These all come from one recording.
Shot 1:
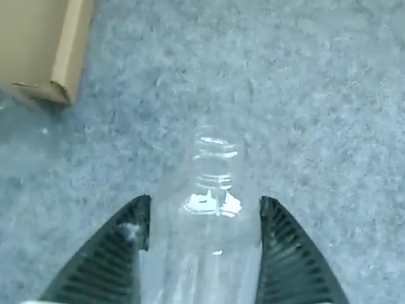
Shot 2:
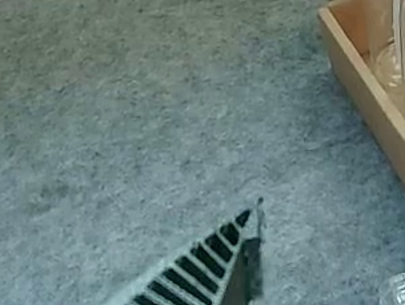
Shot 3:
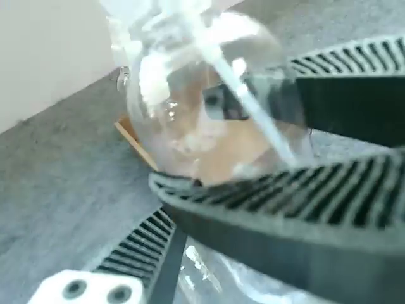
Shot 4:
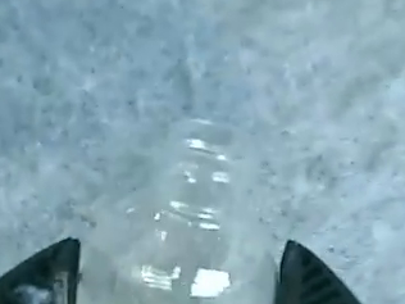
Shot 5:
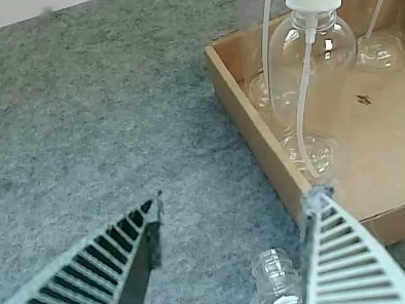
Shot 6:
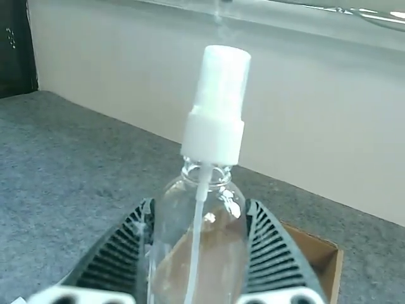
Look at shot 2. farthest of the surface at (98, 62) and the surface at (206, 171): surface at (98, 62)
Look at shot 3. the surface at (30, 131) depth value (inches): 16.3
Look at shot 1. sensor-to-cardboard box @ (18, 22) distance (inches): 7.4
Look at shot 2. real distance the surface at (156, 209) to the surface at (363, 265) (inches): 4.0
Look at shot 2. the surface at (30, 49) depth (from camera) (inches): 15.9
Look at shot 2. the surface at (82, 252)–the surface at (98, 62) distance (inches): 5.3
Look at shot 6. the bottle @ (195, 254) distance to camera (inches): 4.4
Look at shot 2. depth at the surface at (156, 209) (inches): 11.6
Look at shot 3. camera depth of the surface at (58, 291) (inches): 2.9
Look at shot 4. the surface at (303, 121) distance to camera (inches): 5.2
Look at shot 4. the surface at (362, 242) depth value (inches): 5.8
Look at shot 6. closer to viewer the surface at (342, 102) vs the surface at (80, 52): surface at (342, 102)
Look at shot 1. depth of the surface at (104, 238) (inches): 3.9
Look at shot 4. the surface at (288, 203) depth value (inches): 5.6
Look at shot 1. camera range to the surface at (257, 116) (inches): 8.3
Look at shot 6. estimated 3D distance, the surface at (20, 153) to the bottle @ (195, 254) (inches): 17.7
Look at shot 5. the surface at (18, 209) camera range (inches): 11.3
